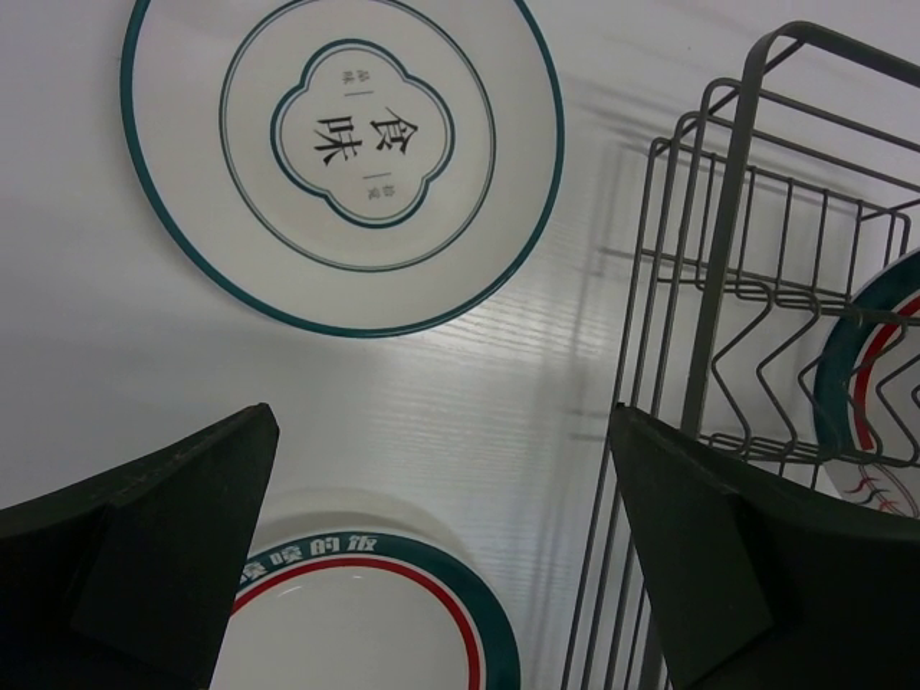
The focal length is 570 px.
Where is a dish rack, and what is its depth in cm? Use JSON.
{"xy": [768, 219], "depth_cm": 35.8}
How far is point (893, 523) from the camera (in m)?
0.07
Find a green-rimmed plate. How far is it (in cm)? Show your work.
Location: (350, 158)
Opposite edges: (135, 168), (559, 168)
Size in pixels = 559 − 135 = 424 px
Physical size ≈ 19.6 cm
Distance = focal length × physical size / size in pixels = 570 × 19.6 / 424 = 26.3 cm
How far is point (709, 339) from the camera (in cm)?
21.8
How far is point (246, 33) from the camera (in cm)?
25.3
